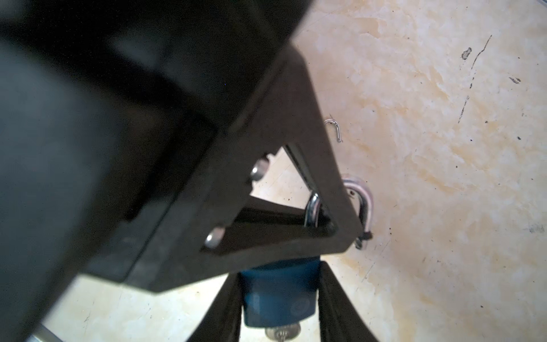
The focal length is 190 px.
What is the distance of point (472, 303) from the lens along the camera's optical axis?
0.737ft

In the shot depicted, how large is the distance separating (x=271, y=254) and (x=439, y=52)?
14.15 inches

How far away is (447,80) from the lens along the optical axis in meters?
0.27

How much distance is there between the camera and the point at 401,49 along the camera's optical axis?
0.883 ft

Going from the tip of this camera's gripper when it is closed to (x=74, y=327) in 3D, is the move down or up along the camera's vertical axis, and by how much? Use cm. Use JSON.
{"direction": "down", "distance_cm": 10.8}

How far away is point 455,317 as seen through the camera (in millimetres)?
222

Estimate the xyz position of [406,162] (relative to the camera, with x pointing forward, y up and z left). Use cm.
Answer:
(24.6, 0.6, -16.5)

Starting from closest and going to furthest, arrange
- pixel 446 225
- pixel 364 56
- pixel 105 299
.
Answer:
pixel 105 299 < pixel 446 225 < pixel 364 56

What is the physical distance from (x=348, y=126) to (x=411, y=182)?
10.3 centimetres

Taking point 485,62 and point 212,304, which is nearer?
point 212,304

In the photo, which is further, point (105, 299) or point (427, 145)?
point (427, 145)

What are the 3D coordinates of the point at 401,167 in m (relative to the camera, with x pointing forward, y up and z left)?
(0.244, -0.001, -0.158)

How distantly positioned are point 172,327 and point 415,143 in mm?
353

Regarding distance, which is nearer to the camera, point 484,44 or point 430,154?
point 430,154

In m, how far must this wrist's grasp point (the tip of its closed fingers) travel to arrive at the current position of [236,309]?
0.02

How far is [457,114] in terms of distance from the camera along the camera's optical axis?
25.9cm

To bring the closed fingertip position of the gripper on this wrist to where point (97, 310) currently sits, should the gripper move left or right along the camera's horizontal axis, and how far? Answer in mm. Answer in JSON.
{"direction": "left", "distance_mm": 193}

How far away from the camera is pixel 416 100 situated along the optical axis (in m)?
0.26

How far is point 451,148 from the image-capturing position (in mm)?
251

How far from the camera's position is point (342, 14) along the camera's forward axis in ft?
0.90

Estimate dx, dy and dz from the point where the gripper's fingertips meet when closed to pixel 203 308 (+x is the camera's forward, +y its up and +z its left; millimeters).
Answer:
(116, -95, 80)

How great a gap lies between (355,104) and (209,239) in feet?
0.84

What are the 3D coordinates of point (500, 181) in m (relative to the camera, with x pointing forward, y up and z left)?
(0.248, -0.018, -0.290)

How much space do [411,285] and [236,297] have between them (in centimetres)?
24.3

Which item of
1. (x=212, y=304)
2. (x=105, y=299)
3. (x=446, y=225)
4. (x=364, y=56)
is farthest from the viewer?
(x=364, y=56)

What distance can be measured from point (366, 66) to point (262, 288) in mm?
286

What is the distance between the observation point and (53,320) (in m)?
0.20
